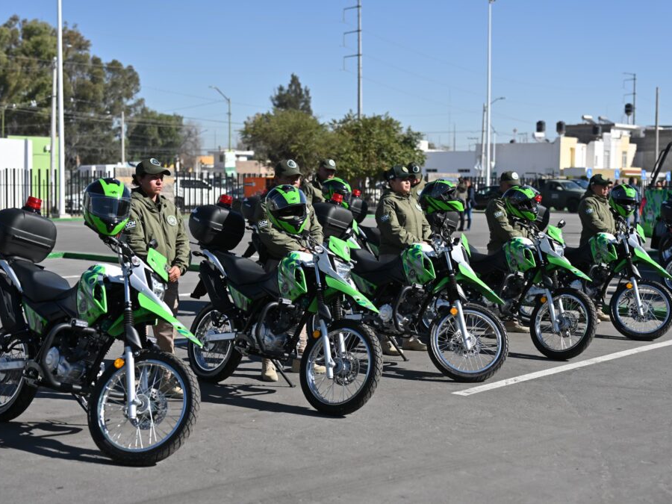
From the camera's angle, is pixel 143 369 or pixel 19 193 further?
pixel 19 193

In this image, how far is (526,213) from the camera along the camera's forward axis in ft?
32.5

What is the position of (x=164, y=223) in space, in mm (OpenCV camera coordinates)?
(-1403, -232, 7340)

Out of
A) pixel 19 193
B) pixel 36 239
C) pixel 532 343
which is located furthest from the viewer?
pixel 19 193

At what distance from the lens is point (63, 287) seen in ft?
20.2

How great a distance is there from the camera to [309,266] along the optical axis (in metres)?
6.96

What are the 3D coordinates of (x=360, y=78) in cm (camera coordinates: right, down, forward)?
(146, -1042, 5377)

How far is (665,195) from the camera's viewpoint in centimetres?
1757

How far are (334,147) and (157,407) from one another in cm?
4349

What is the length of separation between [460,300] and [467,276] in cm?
36

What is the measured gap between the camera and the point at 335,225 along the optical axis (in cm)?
820

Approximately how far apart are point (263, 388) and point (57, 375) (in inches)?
84.1

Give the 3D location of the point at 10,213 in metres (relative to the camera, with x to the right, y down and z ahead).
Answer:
(-2.36, -0.28, 6.51)

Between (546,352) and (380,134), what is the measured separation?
39.4 m

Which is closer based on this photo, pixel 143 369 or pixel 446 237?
pixel 143 369

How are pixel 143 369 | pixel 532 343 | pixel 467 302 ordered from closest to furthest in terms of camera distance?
pixel 143 369, pixel 467 302, pixel 532 343

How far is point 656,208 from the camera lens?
17.9m

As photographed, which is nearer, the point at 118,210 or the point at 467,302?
the point at 118,210

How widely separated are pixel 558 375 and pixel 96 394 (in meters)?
4.35

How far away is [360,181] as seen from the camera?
4836cm

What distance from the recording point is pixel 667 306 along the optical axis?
9804 millimetres

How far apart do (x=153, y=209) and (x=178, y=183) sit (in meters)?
34.9

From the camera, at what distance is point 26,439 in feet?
19.6
